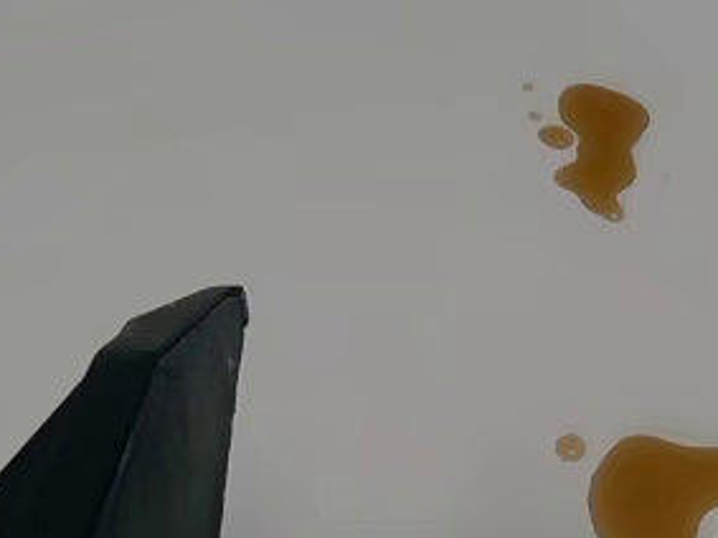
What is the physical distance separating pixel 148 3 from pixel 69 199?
10.0cm

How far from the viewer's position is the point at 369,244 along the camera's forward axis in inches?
11.68

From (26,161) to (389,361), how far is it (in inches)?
5.24

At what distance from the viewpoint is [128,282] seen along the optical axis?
0.286m

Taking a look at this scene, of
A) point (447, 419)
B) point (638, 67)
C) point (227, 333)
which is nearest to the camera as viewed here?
point (227, 333)

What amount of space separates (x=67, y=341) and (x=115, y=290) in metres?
0.020

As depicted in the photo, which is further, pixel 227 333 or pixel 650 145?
pixel 650 145

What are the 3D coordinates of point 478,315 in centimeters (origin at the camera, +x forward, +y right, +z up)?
(27.9, 3.4, -1.3)

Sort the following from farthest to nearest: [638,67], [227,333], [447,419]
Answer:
1. [638,67]
2. [447,419]
3. [227,333]

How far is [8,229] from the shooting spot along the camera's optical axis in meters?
0.299

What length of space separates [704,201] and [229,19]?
18.0cm

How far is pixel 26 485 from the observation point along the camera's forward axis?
0.088 m

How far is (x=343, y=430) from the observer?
256mm

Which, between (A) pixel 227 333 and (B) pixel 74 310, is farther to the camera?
(B) pixel 74 310

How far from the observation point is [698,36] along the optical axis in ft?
1.203

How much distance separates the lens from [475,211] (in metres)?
0.305

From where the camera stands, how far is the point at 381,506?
24.2cm

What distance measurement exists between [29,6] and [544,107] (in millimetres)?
187

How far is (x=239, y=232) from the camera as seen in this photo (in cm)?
29.9

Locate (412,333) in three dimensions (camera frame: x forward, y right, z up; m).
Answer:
(0.275, 0.015, -0.018)

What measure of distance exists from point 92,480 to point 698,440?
0.200m

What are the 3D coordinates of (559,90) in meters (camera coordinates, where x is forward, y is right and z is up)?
(0.344, 0.070, 0.062)
